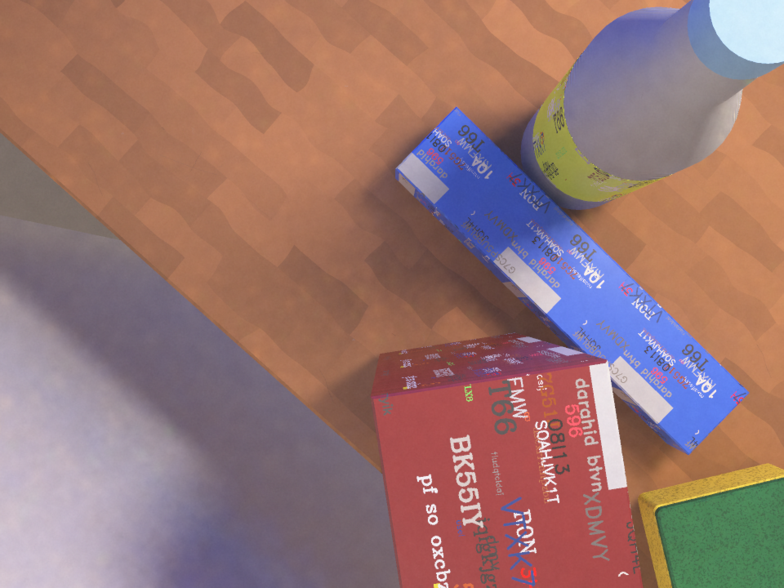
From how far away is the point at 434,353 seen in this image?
0.40 meters

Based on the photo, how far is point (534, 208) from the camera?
0.42m

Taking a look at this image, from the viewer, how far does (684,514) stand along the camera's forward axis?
16.62 inches

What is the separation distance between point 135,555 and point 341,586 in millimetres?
208

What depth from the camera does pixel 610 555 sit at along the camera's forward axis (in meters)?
0.26

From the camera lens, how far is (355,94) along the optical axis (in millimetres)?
459

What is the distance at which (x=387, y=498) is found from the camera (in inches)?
10.26

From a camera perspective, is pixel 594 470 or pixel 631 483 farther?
pixel 631 483

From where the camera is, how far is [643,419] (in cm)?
45.4

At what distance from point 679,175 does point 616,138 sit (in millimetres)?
164

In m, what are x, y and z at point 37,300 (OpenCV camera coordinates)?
(-0.236, 0.004, 0.592)

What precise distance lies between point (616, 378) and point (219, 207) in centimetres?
21.7

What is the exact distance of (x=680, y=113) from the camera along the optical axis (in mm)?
284

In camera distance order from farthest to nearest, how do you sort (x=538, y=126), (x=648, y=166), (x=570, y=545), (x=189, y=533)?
(x=189, y=533) → (x=538, y=126) → (x=648, y=166) → (x=570, y=545)

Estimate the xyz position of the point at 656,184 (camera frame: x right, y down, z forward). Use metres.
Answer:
(0.137, -0.056, 0.459)

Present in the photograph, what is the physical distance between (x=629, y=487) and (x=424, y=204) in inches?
7.10

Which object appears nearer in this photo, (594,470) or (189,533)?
(594,470)
